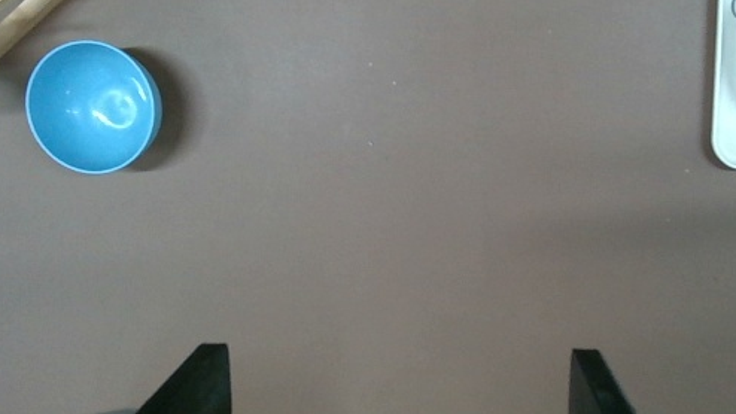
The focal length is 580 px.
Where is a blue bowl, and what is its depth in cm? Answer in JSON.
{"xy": [94, 102], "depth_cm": 61.6}
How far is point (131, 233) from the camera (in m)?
0.649
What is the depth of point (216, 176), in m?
0.639
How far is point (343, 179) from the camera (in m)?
0.635
